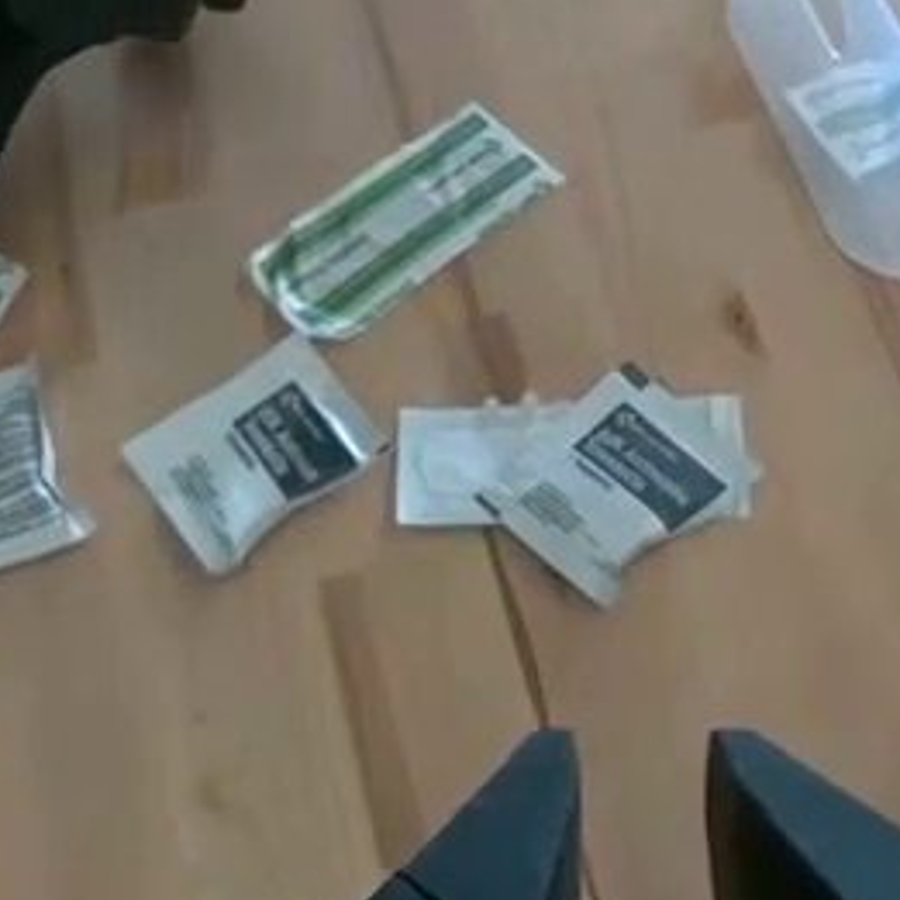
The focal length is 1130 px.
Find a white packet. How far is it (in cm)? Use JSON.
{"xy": [270, 439], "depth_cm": 29.3}
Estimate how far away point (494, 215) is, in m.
0.322
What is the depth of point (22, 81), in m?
0.297
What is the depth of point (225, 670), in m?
0.274
